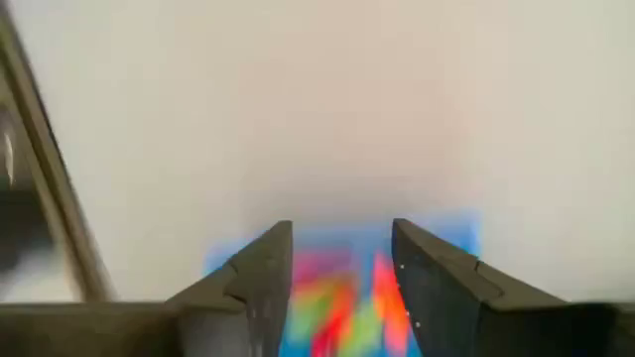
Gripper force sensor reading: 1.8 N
what is distance of the point at (63, 48) to the camera
I need it in centimeters.
approx. 20.2 centimetres

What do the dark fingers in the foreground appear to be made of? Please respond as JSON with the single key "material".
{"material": "plastic"}

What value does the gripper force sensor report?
1.8 N

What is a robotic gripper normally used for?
It is normally used for grasping and holding objects.

Let me know the depth of the point at (127, 327). I need it in centimeters.
approx. 3.6 centimetres

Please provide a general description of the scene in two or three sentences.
The dark fingers of a gripper extend into the view from the bottom of the photo, in front of a pale, plain surface. Behind them is a blurred blue item with patches of pink, red, orange, yellow and green. At the left edge there is a brownish strip resembling a frame, with a darker area beside it.

